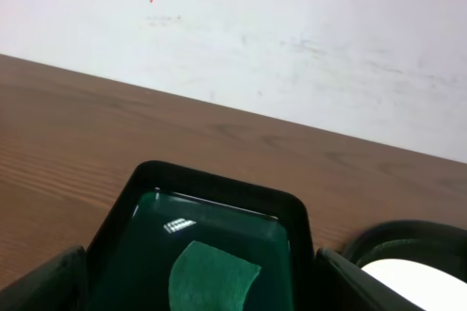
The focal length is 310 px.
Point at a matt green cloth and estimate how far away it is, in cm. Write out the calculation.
Location: (211, 277)
Edge pixels: (170, 277), (243, 302)
Size in the image = √((243 − 170)² + (302 − 277)²) = 77 px
True size ≈ 6.1 cm
Distance from the camera = focal length × true size / size in the image = 310 × 6.1 / 77 = 24.6 cm
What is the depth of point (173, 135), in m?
0.489
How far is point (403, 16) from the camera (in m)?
0.484
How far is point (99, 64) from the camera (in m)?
0.592
